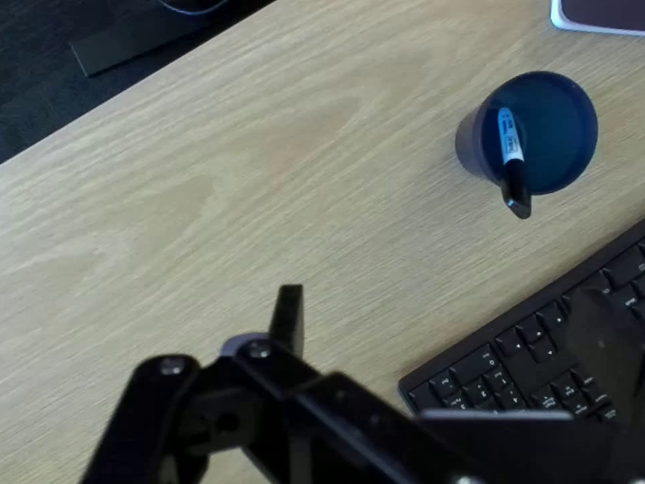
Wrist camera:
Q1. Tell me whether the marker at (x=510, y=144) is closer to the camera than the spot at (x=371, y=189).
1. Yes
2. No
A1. 1

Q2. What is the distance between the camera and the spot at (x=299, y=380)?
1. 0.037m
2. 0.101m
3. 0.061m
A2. 2

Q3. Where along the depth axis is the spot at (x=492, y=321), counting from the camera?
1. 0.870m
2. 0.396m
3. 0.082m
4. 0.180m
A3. 2

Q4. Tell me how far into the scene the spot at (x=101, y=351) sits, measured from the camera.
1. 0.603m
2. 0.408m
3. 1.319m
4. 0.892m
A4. 2

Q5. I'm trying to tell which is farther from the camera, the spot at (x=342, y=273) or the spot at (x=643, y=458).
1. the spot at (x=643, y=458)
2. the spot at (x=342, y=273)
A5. 2

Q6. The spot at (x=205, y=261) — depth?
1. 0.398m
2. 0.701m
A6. 1

